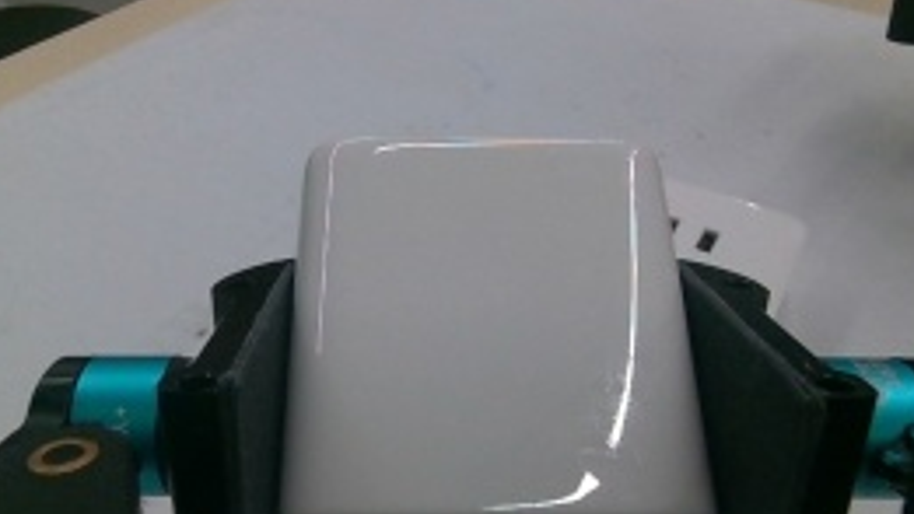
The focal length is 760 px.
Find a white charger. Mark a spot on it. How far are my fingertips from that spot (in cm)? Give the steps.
Where the fingertips would meet: at (478, 361), depth ≈ 11.4 cm
White charger: at (492, 431), depth ≈ 7.5 cm
Ahead = object depth − fingertip depth = 7.5 − 11.4 = -3.9 cm
Right of the fingertips ≈ -0.2 cm
Down from the fingertips ≈ 0.5 cm
Straight-line distance = √(ahead² + right² + down²) = √((-3.9)² + (-0.2)² + 0.5²) = 3.9 cm
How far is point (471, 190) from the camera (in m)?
0.088
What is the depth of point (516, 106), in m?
0.387
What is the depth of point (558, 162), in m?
0.089
